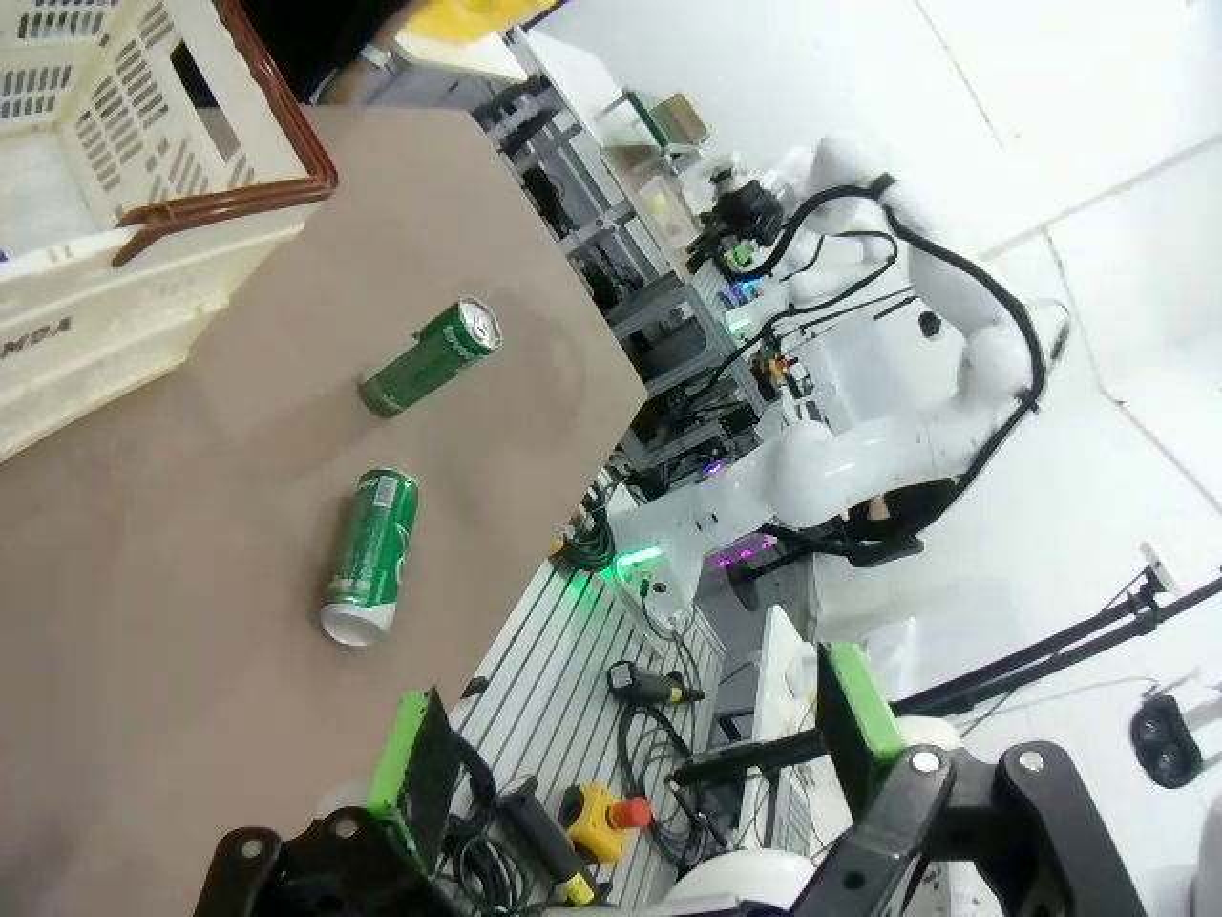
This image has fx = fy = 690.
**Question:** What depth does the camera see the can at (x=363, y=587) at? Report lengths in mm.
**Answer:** Approximately 497 mm

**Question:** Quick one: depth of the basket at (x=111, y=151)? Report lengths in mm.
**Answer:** Approximately 395 mm

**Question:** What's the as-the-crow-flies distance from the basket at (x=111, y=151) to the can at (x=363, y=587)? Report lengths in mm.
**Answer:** Approximately 398 mm

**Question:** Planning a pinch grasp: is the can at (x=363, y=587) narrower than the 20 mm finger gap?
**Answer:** Nope

